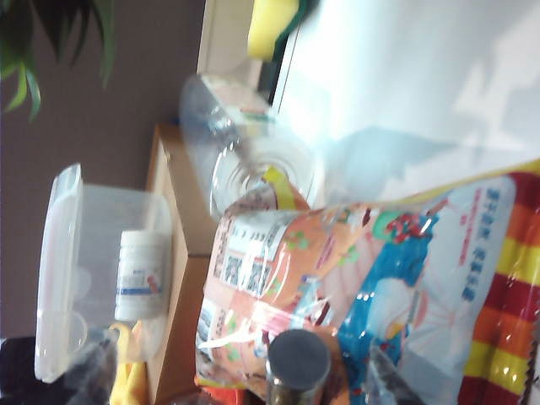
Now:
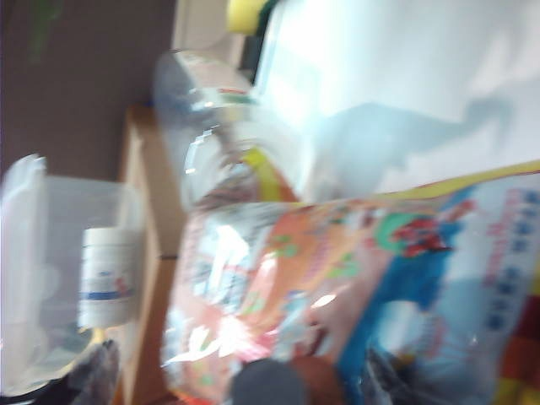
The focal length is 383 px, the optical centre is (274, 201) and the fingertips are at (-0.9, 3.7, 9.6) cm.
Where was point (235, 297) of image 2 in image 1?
[256, 283]
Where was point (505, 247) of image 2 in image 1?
[474, 234]
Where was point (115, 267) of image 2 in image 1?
[146, 266]
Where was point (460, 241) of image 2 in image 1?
[438, 230]
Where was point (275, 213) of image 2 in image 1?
[291, 216]
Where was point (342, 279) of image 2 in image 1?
[346, 265]
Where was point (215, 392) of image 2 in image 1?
[241, 366]
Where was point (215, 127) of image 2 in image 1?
[236, 143]
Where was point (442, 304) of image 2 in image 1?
[425, 280]
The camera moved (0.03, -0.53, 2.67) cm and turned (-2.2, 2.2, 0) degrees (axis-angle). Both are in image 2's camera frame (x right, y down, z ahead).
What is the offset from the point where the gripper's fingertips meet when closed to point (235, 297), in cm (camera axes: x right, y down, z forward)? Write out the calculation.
In image 1: (256, 283)
Lens distortion: small
Corrected for the turn = (256, 283) rotated by (2.2, -2.2, 0) degrees = (241, 268)
Disparity in y = 268 - 297 = -29 px
Pixels from centre = 268 - 201 = 67 px
Depth = (focal length × move down - pixels from centre × move ahead) / disparity = (383 × (-0.53) - 67 × 2.67) / (-29) = (-202.99 - 178.89) / (-29) = -381.88 / (-29) = 13.2 cm
Right of the camera = (x - centre x) × depth / focal length = (235 - 274) × 13.2 / 383 = -1.3 cm
Down from the camera = (y - centre y) × depth / focal length = (297 - 201) × 13.2 / 383 = 3.3 cm
Offset = (right, down, depth) - fingertips = (-1.3, 3.3, 13.2) - (-0.9, 3.7, 9.6) = (-0.4, -0.4, 3.6) cm
If I closed now, would that point be between the fingertips? no
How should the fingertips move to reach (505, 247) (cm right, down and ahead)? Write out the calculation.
In image 1: (474, 234)
Lens distortion: small
Corrected for the turn = (474, 234) rotated by (2.2, -2.2, 0) degrees = (455, 219)
Disparity in x = 455 - 505 = -50 px
Pixels from centre = 455 - 274 = 181 px
Depth = (focal length × move right - pixels from centre × move ahead) / disparity = (383 × 0.03 - 181 × 2.67) / (-50) = (11.49 - 483.27) / (-50) = -471.78 / (-50) = 9.4 cm
Right of the camera = (x - centre x) × depth / focal length = (505 - 274) × 9.4 / 383 = 5.7 cm
Down from the camera = (y - centre y) × depth / focal length = (247 - 201) × 9.4 / 383 = 1.1 cm
Offset = (right, down, depth) - fingertips = (5.7, 1.1, 9.4) - (-0.9, 3.7, 9.6) = (6.6, -2.6, -0.2) cm
If I closed now, would that point be between the fingertips? no
